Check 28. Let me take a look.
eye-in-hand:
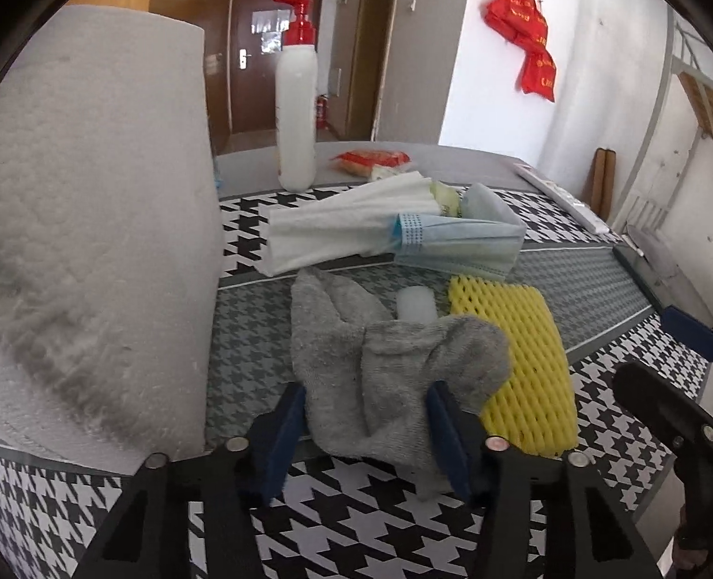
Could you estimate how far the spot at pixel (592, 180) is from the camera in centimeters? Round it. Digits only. 157
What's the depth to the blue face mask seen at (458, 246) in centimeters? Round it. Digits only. 17
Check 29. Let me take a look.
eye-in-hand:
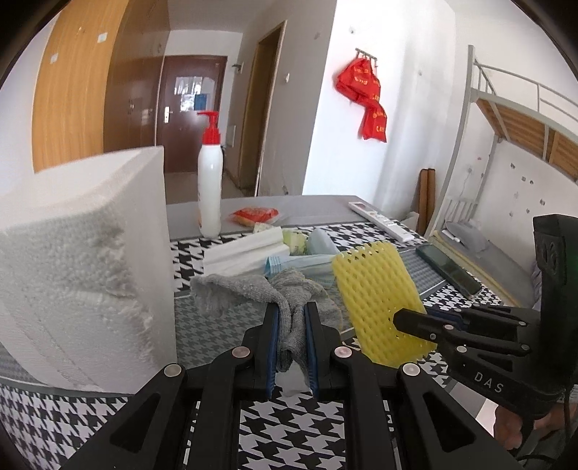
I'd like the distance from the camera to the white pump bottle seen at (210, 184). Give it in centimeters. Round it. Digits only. 31
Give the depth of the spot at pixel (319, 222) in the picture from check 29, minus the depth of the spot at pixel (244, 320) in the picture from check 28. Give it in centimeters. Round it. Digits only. 31
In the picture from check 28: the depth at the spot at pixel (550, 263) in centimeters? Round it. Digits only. 23
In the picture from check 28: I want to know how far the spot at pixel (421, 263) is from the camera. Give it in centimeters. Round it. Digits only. 19
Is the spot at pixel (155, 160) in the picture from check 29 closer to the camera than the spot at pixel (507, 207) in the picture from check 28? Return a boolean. true
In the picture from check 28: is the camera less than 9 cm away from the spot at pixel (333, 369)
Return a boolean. false
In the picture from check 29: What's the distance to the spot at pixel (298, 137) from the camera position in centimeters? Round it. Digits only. 147
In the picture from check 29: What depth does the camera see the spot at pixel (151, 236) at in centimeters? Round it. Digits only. 14
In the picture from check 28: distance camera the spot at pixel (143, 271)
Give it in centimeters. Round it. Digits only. 8
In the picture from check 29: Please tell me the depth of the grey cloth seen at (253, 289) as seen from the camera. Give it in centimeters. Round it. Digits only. 13
